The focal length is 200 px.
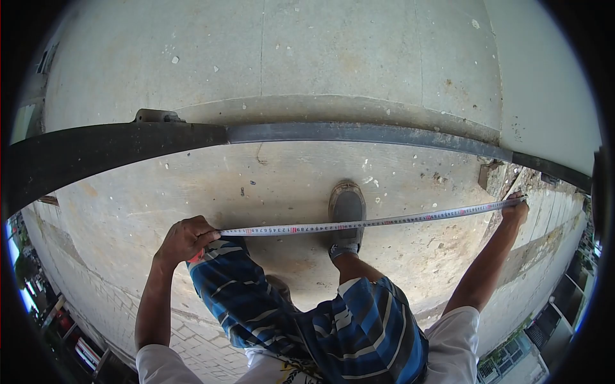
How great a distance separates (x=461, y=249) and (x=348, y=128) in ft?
2.471

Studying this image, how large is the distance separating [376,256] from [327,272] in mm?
182

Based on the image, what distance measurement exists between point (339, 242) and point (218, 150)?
0.390 meters

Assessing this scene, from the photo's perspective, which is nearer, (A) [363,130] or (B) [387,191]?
(A) [363,130]

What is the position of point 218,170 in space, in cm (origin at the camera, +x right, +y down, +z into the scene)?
(-23.2, -6.6, 48.1)

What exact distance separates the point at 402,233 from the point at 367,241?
0.400 feet

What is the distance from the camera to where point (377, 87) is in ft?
1.273

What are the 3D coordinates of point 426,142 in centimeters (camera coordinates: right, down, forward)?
(25.9, -11.4, 35.5)

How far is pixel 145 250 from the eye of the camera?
63.9 centimetres

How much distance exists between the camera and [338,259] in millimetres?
480

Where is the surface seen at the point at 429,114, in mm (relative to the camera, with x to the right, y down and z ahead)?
(320, -210, 404)

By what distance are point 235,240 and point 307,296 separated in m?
0.409

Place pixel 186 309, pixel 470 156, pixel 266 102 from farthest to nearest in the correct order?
pixel 186 309
pixel 470 156
pixel 266 102

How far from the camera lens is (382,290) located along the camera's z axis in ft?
0.802

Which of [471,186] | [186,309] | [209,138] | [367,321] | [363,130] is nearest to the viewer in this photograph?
[367,321]

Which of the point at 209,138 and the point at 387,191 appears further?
the point at 387,191

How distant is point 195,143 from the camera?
243mm

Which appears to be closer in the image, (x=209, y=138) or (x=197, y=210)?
(x=209, y=138)

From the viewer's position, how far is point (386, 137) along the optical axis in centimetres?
35.5

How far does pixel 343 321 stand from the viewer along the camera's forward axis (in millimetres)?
243

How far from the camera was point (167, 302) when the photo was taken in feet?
0.947

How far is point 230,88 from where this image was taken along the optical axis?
387mm

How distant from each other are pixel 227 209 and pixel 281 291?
35.9 cm
